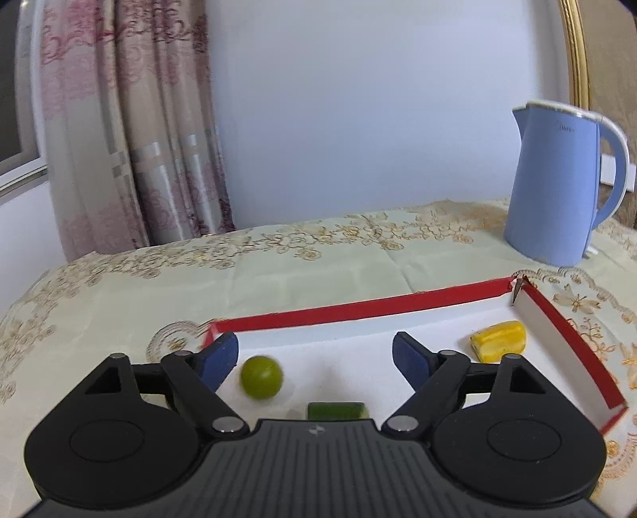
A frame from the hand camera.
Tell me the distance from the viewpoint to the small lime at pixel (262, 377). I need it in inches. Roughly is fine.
The small lime at pixel (262, 377) sits about 8 in away.
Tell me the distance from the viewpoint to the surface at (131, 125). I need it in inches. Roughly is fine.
The surface at (131, 125) sits about 24 in away.
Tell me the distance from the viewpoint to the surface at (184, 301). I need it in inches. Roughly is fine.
The surface at (184, 301) sits about 13 in away.
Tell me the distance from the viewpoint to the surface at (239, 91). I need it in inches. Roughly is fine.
The surface at (239, 91) sits about 38 in away.
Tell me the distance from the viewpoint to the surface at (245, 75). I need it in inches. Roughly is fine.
The surface at (245, 75) sits about 37 in away.
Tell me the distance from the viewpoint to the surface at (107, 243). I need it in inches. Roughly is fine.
The surface at (107, 243) sits about 24 in away.
